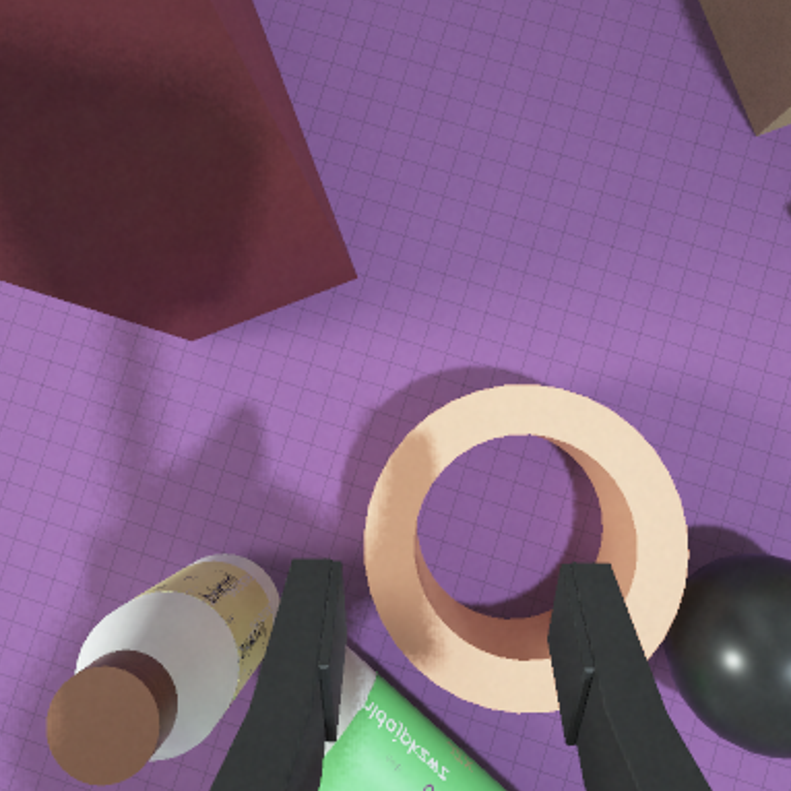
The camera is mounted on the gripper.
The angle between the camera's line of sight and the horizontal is 86°.
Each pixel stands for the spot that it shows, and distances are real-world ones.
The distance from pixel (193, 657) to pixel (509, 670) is 0.103 m.
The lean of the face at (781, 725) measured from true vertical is 61°.
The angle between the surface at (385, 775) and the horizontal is 18°.
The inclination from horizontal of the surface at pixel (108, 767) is 0°.
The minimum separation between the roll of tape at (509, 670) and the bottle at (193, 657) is 0.044 m.
